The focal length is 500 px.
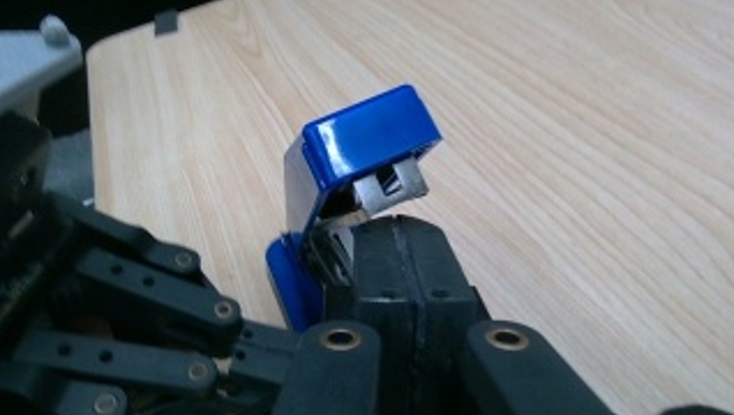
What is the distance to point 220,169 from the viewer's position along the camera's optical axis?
0.278 meters

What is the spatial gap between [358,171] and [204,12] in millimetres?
419

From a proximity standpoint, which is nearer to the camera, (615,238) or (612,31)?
(615,238)

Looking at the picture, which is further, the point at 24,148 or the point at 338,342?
the point at 24,148

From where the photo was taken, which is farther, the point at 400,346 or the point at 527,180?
the point at 527,180

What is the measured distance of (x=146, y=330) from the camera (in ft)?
0.479

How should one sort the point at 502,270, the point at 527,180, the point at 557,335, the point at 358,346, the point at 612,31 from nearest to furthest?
1. the point at 358,346
2. the point at 557,335
3. the point at 502,270
4. the point at 527,180
5. the point at 612,31

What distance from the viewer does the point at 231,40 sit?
399 mm

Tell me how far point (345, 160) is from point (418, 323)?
0.035 meters

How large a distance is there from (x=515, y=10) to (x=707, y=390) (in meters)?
0.283

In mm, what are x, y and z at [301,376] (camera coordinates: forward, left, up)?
(63, 8, -22)

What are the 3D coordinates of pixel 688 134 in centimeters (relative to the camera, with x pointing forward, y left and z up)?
(24.0, -15.1, 3.4)

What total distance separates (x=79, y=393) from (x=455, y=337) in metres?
0.094

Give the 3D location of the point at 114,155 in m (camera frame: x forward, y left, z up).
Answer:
(0.305, 0.156, 0.032)

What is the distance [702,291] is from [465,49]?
209mm

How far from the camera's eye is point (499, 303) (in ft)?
0.620

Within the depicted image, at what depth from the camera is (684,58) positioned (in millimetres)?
285

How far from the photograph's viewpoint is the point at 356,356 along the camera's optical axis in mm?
67

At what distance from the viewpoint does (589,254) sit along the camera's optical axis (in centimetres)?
19.9

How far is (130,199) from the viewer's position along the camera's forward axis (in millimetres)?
271

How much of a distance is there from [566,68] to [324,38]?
174mm

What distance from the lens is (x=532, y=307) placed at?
0.608ft

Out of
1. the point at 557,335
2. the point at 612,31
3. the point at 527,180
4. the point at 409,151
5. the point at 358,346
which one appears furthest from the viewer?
the point at 612,31
